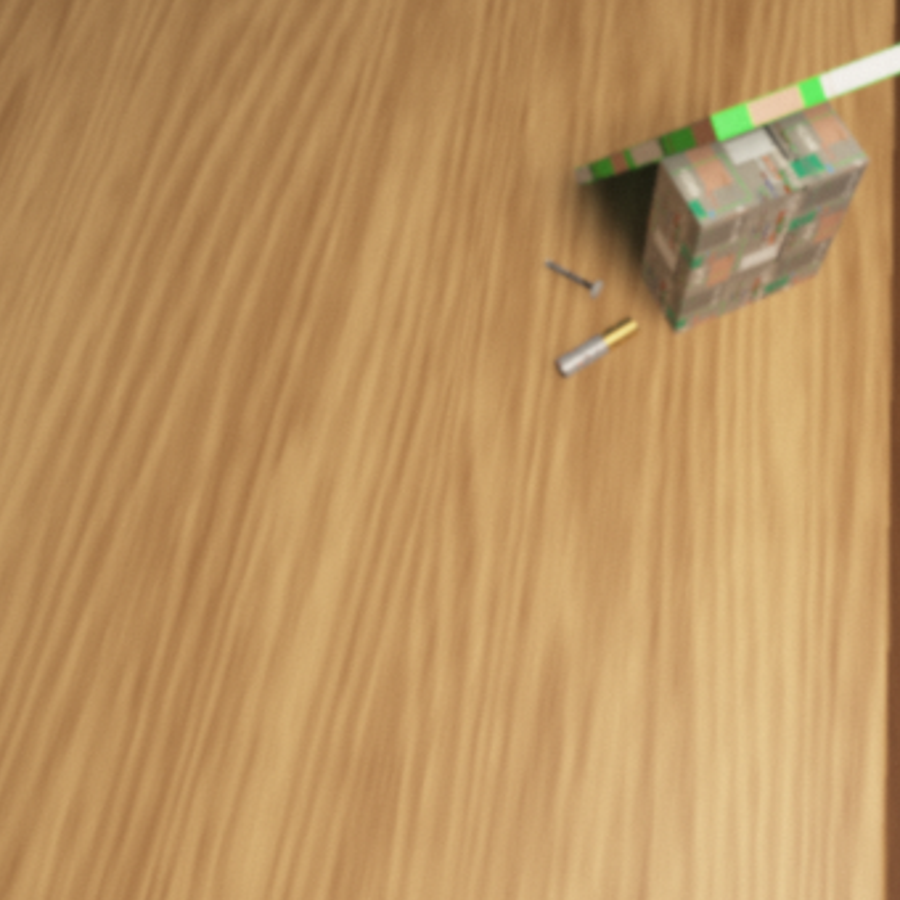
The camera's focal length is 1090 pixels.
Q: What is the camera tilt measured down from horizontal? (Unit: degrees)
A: 68
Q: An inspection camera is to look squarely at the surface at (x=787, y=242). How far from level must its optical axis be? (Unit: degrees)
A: 0
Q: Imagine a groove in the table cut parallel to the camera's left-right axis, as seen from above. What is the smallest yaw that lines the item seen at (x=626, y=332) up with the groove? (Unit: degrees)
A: 32
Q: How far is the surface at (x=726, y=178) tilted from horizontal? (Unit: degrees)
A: 0
